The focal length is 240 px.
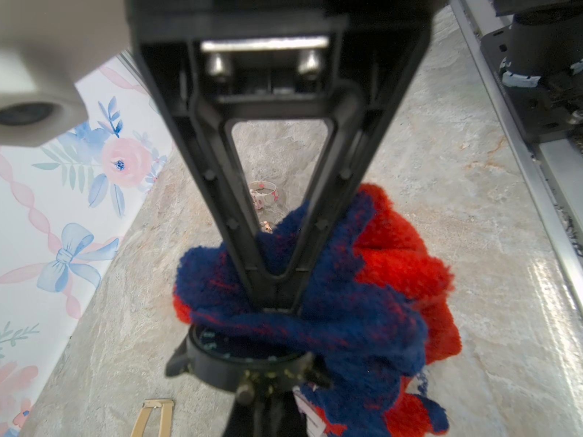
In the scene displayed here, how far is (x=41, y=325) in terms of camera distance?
426 millimetres

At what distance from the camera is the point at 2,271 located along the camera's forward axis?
1.279 ft

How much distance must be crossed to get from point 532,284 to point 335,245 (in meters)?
0.226

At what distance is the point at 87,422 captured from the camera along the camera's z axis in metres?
0.311

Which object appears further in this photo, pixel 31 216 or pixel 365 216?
pixel 31 216

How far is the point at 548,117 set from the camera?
269 mm

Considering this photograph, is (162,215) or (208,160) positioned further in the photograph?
(162,215)

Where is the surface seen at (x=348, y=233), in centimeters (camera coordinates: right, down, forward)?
(1.5, 0.4, 6.9)

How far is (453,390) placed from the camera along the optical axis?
0.192 metres

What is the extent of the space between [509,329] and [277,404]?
214 millimetres

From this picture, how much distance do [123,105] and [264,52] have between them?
2.499 ft

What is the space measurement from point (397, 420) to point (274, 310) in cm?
11.6

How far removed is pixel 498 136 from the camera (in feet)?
0.948

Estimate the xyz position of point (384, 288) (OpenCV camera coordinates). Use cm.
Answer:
(2.5, 1.8, 6.9)

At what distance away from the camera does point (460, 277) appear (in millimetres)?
230

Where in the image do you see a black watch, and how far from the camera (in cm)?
(223, 369), 6.4 cm

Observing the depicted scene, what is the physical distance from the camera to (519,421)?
0.568ft

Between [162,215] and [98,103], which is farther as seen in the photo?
[98,103]
